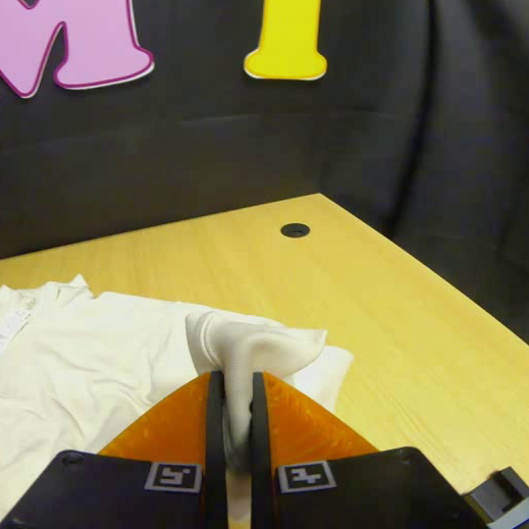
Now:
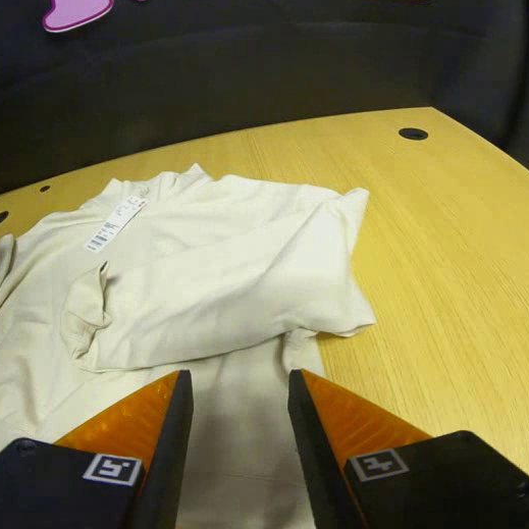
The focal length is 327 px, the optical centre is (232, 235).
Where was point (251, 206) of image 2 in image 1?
[125, 324]
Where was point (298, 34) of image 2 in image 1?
[178, 132]
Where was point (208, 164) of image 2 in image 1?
[91, 273]
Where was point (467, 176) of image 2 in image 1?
[348, 273]
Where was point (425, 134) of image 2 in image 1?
[307, 229]
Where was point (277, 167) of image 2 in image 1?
[155, 276]
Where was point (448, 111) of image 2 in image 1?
[335, 196]
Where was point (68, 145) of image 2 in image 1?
out of view
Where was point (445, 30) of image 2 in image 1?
[333, 110]
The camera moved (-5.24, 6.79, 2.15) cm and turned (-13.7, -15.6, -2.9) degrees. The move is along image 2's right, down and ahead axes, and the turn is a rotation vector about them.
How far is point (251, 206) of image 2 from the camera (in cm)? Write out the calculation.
Same point in image 1: (125, 324)
Lens distortion: too large to triangulate
Estimated depth ≈ 41.7 cm
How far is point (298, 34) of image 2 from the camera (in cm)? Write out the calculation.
Same point in image 1: (178, 132)
Lens distortion: too large to triangulate
Estimated depth ≈ 45.3 cm
